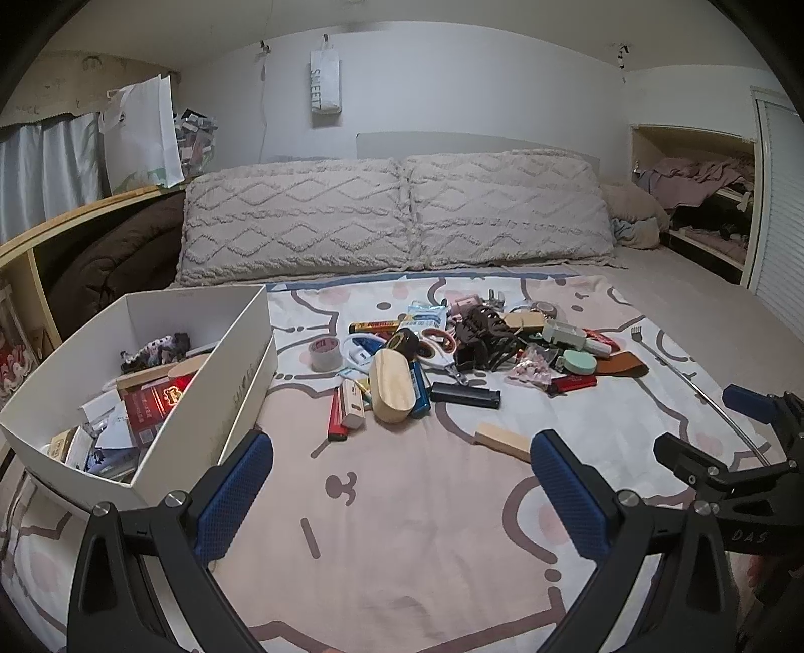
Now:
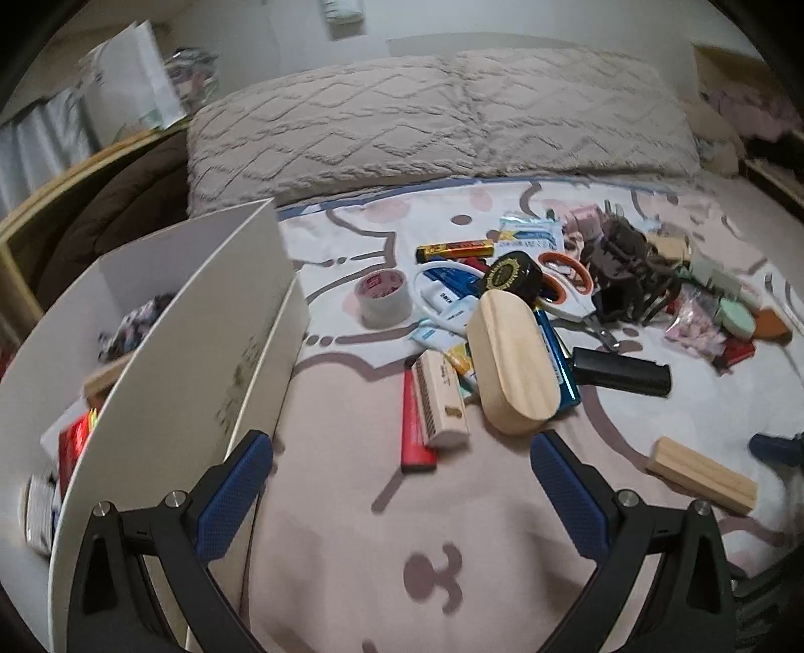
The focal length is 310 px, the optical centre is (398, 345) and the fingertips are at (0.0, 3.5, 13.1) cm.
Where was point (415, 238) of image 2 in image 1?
[350, 317]
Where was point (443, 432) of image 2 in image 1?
[348, 414]
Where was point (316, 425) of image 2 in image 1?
[281, 419]
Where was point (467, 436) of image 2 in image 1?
[363, 420]
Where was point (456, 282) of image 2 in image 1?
[371, 346]
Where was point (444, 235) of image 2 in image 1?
[370, 316]
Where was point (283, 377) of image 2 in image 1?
[261, 396]
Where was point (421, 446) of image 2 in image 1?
[339, 425]
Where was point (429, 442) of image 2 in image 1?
[342, 422]
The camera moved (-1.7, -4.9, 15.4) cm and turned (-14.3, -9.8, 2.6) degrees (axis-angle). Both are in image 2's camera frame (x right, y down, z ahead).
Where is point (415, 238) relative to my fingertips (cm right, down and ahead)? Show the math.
In image 1: (350, 317)
Lens distortion: too large to triangulate
Estimated depth ~ 33.0 cm
Right of the camera ~ 1.9 cm
Down from the camera ~ -11.9 cm
Offset = (right, down, depth) - fingertips = (1.9, -11.9, 33.0) - (0.0, 3.5, 13.1) = (1.9, -15.4, 19.9) cm
Between the fingers? no
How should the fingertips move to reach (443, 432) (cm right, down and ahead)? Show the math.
In image 1: (348, 414)
Lens distortion: small
Corrected for the turn = (348, 414) rotated by (14.3, 9.8, -2.6) degrees = (404, 336)
Shift in y = 336 - 432 = -96 px
Pixels from centre = 336 - 345 = -9 px
Depth = (focal length * move down - pixels from centre * move ahead) / shift = (310 * (-4.9) - (-9) * 15.4) / (-96) = (-1519 - (-138.6)) / (-96) = -1380.4 / (-96) = 14.4 cm
Right of the camera ~ 2.2 cm
Down from the camera ~ 4.2 cm
Offset = (right, down, depth) - fingertips = (2.2, 4.2, 14.4) - (0.0, 3.5, 13.1) = (2.2, 0.7, 1.3) cm
Between the fingers? maybe
